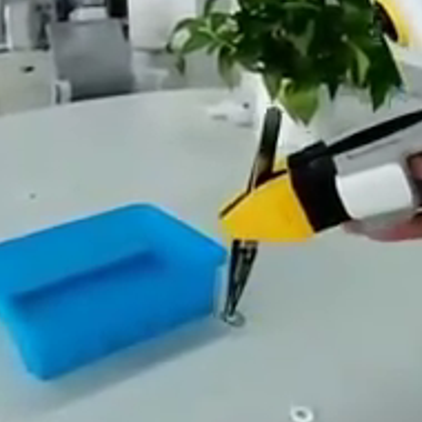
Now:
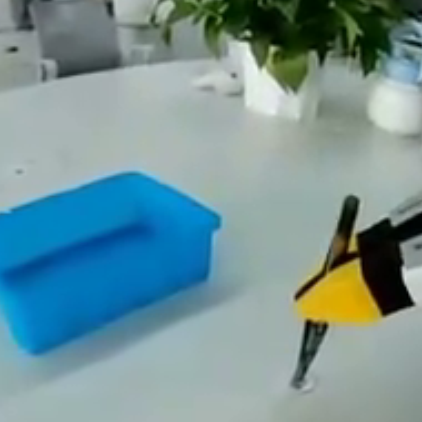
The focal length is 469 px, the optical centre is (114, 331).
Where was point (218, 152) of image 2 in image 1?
[228, 183]
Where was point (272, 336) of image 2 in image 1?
[274, 368]
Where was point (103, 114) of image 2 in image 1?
[116, 140]
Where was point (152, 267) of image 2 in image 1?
[159, 298]
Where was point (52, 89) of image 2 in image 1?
[65, 112]
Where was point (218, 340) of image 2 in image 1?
[221, 372]
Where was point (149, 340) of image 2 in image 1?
[154, 370]
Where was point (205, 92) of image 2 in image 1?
[217, 121]
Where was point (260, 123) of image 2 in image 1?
hidden
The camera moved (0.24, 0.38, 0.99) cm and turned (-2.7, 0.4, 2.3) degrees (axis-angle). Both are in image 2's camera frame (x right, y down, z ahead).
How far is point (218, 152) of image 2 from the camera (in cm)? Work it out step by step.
In image 1: (228, 183)
Lens distortion: too large to triangulate
Depth by eye ≈ 57.0 cm
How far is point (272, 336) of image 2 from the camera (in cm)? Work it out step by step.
In image 1: (274, 368)
Lens distortion: too large to triangulate
Depth by eye ≈ 31.1 cm
